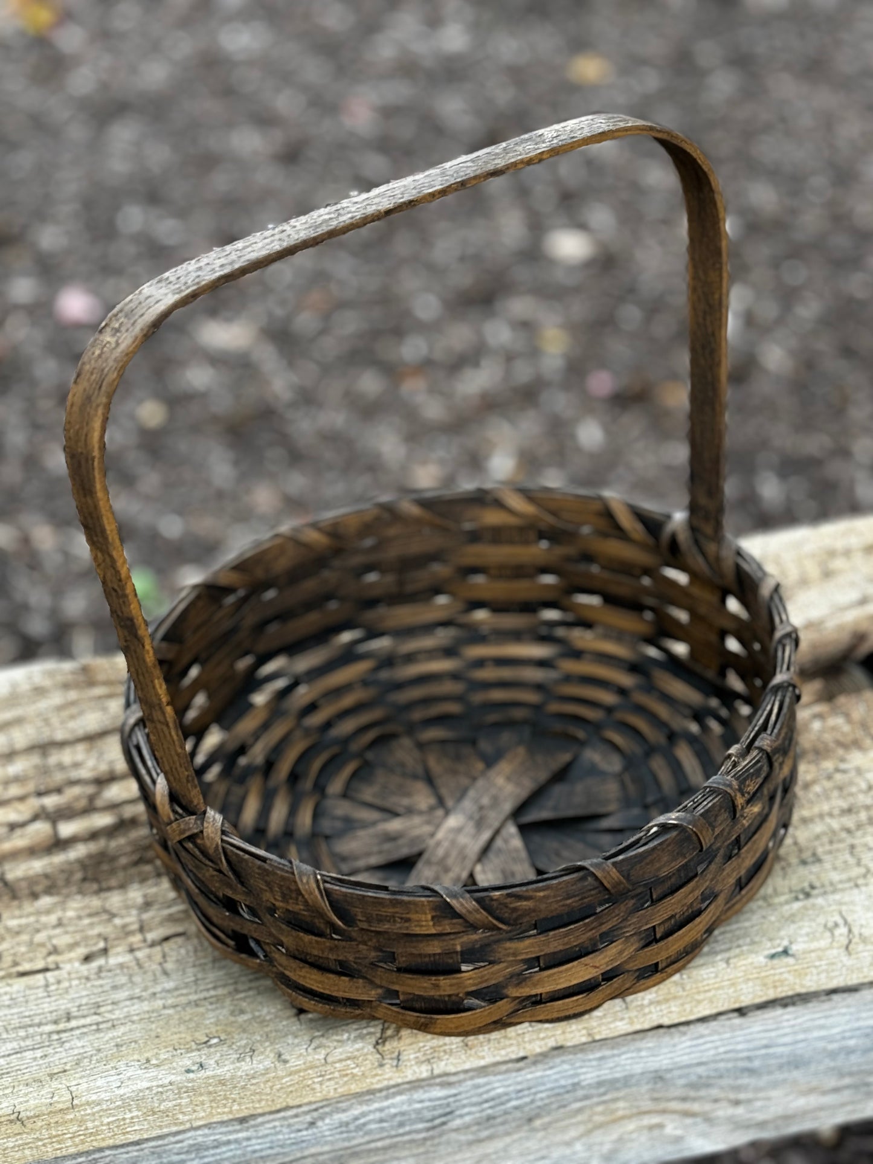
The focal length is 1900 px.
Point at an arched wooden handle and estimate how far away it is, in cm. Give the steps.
Location: (333, 225)
Endpoints: (83, 510), (717, 196)
Span in pixels = √((717 − 83)² + (510 − 196)²) = 707 px
Physical span ≈ 23.3 cm
Depth = focal length × physical span / span in pixels = 1900 × 23.3 / 707 = 62.6 cm
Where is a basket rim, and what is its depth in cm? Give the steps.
Location: (570, 871)
Endpoints: (122, 731), (793, 675)
Span in pixels = √((793 − 122)² + (731 − 675)²) = 673 px
Physical span ≈ 24.0 cm
Depth = focal length × physical span / span in pixels = 1900 × 24.0 / 673 = 67.8 cm
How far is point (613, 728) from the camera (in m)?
0.830
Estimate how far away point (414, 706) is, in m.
0.858
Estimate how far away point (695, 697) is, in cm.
82.2
